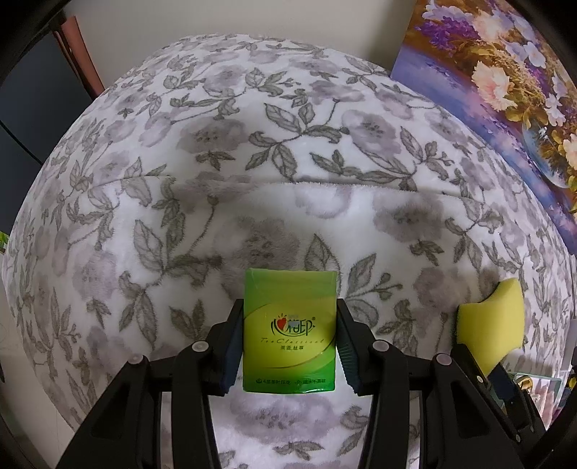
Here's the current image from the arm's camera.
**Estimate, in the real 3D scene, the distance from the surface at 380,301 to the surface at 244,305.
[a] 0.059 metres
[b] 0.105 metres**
b

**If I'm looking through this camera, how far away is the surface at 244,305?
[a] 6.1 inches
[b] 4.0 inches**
b

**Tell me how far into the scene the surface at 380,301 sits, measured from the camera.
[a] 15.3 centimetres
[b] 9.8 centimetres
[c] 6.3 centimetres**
a

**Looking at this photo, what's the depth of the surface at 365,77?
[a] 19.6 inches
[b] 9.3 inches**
b

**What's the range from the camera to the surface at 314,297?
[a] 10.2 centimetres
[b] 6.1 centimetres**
a

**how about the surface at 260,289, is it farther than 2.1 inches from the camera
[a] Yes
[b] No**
a

